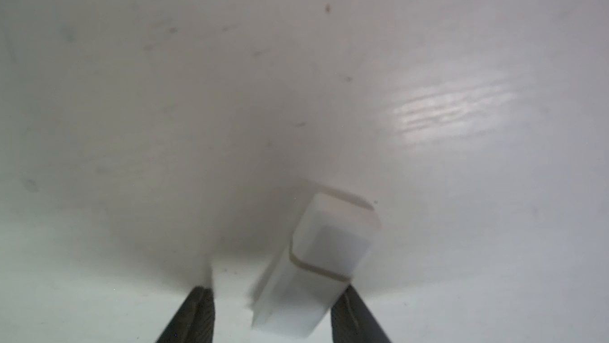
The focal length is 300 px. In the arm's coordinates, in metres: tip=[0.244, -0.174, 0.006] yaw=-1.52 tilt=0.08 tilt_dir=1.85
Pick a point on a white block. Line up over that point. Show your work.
White block: at (314, 265)
Spot straight below the gripper: (276, 299)
Offset right in the picture ≈ 0.011 m
Offset up in the picture ≈ 0.018 m
Picture right, in the arm's axes = (cos(yaw), sin(yaw)) = (cos(-1.52), sin(-1.52)) = (0.051, -0.999)
Picture up, in the arm's axes = (-sin(yaw), cos(yaw)) = (0.999, 0.051)
Move = offset right × picture right + offset up × picture up = 0.011 × (0.051, -0.999) + 0.018 × (0.999, 0.051) = (0.019, -0.010) m
Target = tip + move = (0.244, -0.174) + (0.019, -0.010) = (0.263, -0.184) m
Distance to move = √(0.019² + (-0.010)²) = 0.021 m
Lined up to begin with (within 0.02 m)? 0.021 ≥ 0.02, so no
